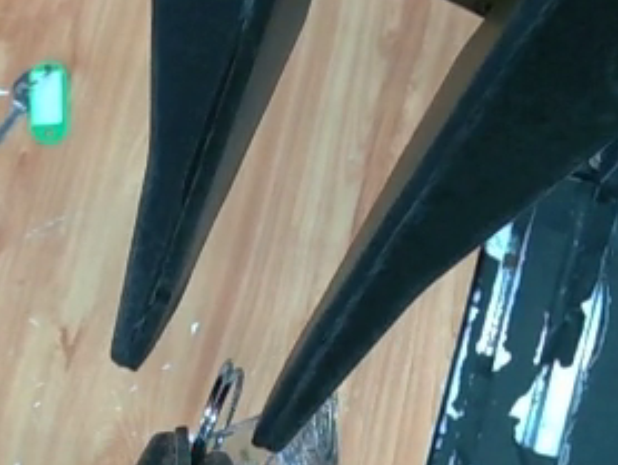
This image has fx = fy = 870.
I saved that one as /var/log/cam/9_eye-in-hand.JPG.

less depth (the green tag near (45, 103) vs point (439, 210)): point (439, 210)
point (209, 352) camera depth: 46.7cm
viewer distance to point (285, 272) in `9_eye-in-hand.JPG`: 47.9cm
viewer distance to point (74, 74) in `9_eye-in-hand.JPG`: 50.7cm
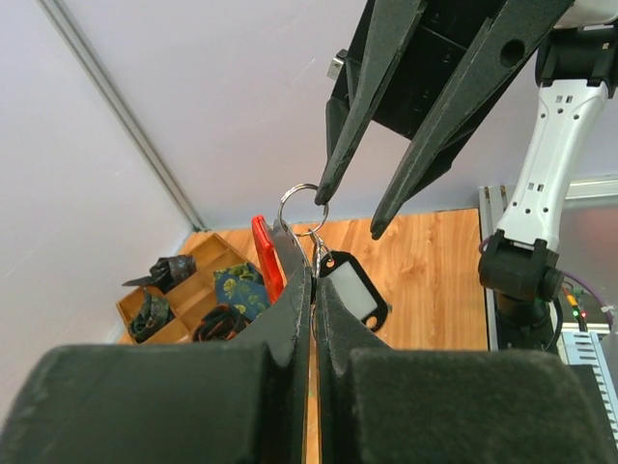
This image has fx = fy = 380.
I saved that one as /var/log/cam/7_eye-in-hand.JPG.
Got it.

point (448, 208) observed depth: 82.0cm
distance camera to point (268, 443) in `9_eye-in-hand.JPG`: 13.2cm
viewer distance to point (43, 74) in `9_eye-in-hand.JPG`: 50.1cm
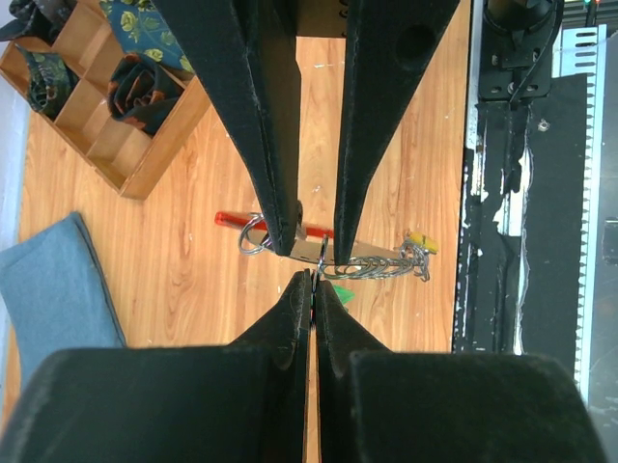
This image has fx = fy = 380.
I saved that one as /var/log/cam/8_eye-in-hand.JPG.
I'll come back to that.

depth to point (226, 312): 50.7cm
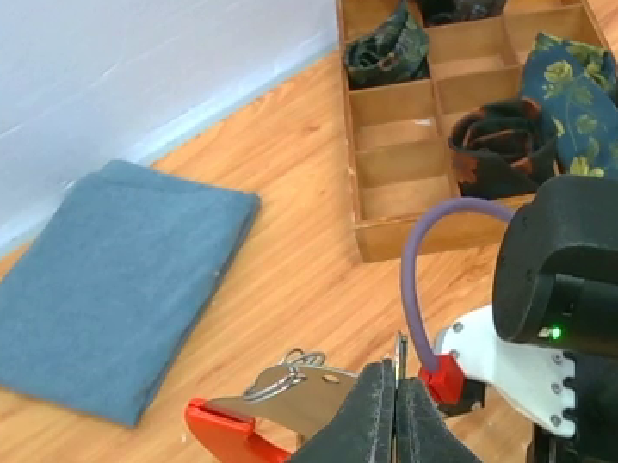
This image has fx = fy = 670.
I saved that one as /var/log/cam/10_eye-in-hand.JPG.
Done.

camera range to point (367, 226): 55.2cm
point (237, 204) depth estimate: 62.9cm
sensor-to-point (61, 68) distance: 66.4cm
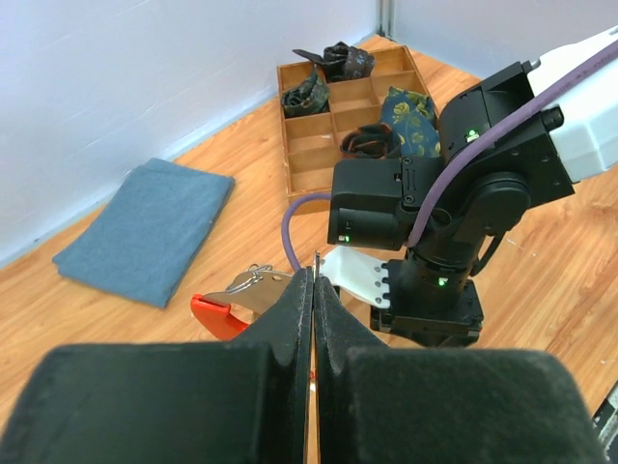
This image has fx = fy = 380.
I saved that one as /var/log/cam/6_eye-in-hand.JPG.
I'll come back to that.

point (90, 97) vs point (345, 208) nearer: point (345, 208)
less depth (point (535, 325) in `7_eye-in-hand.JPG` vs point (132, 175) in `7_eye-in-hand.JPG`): point (535, 325) in `7_eye-in-hand.JPG`
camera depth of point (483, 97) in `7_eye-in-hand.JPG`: 13.4cm
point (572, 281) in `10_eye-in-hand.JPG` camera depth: 22.9cm
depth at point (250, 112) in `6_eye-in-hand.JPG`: 75.0cm
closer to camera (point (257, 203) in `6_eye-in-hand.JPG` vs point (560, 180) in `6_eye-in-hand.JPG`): point (560, 180) in `6_eye-in-hand.JPG`
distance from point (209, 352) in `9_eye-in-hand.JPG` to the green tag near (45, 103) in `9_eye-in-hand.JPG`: 17.3cm
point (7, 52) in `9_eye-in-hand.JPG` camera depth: 51.0cm
